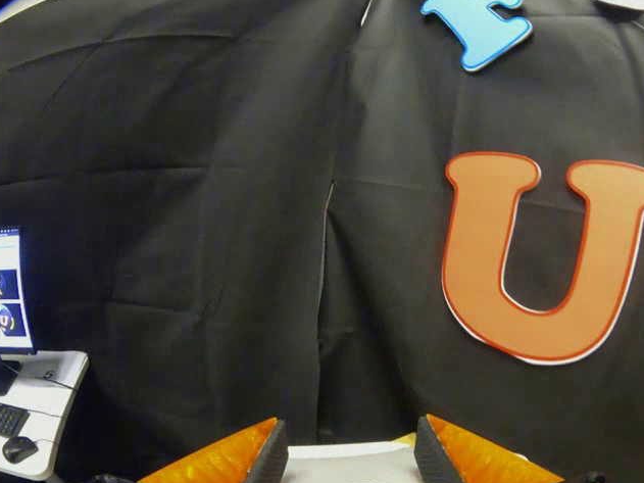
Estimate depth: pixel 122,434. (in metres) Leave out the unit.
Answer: 0.665
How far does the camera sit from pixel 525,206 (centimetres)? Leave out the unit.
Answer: 35.9
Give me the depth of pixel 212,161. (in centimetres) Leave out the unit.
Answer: 61.6
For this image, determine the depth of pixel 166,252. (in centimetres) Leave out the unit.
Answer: 63.5
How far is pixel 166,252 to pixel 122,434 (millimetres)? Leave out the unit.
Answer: 649
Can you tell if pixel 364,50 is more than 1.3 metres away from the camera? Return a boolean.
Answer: false
